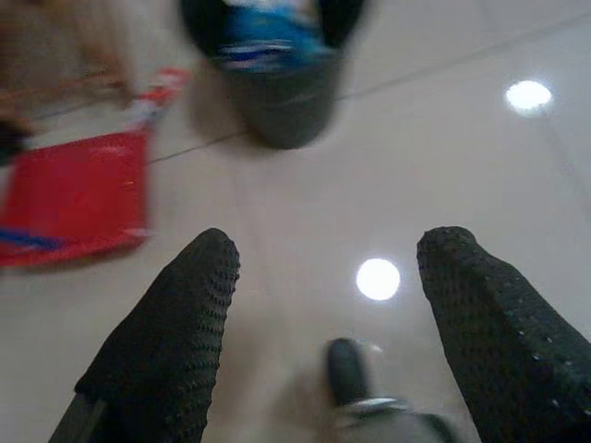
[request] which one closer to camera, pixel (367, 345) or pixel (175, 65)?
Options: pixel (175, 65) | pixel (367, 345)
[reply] pixel (367, 345)
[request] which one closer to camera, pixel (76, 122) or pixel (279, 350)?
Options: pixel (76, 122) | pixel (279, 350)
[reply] pixel (279, 350)
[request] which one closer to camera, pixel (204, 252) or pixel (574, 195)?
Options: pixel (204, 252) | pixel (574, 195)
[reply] pixel (204, 252)
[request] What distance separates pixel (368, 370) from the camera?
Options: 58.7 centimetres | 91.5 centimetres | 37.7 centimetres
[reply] 58.7 centimetres
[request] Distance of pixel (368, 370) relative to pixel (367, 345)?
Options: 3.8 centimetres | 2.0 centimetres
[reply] 3.8 centimetres
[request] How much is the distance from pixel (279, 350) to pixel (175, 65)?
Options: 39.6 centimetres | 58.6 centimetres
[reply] 58.6 centimetres
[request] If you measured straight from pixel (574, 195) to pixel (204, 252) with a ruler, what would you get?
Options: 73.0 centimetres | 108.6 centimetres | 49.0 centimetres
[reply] 73.0 centimetres
